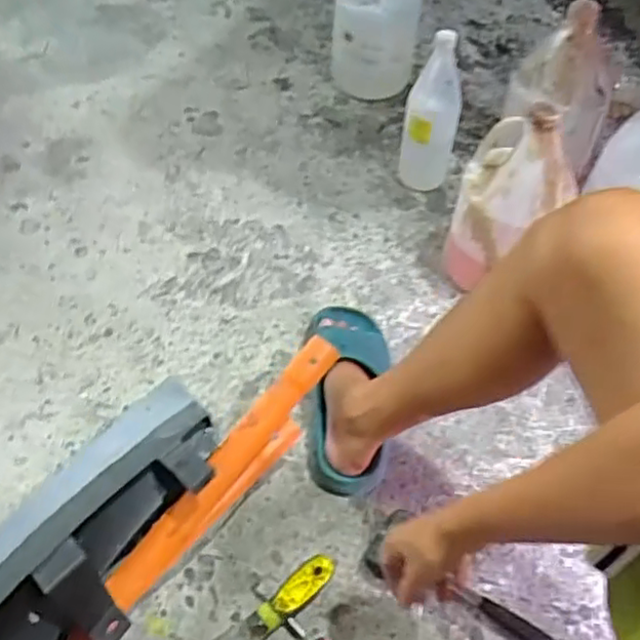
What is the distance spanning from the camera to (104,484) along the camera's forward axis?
0.685m

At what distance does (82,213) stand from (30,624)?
66.8 cm

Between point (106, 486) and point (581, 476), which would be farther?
point (106, 486)

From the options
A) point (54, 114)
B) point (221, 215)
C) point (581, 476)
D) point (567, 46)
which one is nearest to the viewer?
point (581, 476)

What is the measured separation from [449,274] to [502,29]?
0.711m

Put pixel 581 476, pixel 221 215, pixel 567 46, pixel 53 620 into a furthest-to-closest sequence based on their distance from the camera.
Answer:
pixel 221 215 → pixel 567 46 → pixel 53 620 → pixel 581 476

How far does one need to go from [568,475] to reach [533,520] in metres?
0.050

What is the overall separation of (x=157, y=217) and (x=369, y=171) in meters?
0.374

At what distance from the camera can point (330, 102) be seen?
129.4cm

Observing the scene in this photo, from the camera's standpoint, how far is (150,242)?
3.512 feet

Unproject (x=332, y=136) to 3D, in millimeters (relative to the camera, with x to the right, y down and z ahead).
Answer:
(24, -332, 1219)

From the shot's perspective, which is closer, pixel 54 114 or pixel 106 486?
pixel 106 486

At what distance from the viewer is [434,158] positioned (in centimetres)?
114.5

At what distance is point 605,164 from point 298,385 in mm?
553

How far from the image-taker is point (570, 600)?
29.45 inches

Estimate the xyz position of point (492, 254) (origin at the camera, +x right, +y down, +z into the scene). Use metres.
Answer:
(0.237, -0.089, 0.911)

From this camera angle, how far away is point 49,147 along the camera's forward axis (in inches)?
46.72

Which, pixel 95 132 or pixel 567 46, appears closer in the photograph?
pixel 567 46

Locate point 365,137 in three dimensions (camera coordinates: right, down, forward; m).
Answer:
(0.084, -0.333, 1.228)

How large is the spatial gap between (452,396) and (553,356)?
0.345 feet

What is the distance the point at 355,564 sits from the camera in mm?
772

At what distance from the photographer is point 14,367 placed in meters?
0.917

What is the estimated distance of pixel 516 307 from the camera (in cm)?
54.1
